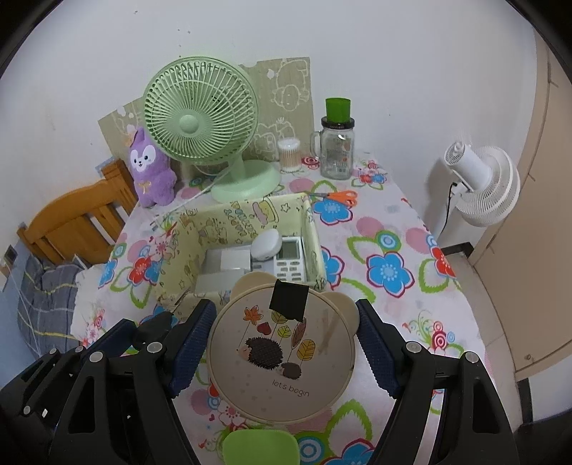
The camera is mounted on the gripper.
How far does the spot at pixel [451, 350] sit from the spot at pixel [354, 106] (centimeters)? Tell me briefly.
They're about 58.0 centimeters apart.
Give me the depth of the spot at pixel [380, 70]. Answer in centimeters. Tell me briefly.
It's 39.3 centimeters away.
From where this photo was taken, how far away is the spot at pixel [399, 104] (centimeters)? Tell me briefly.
About 46.7 centimeters from the camera.
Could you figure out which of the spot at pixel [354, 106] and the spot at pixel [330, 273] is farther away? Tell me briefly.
The spot at pixel [354, 106] lies farther out.
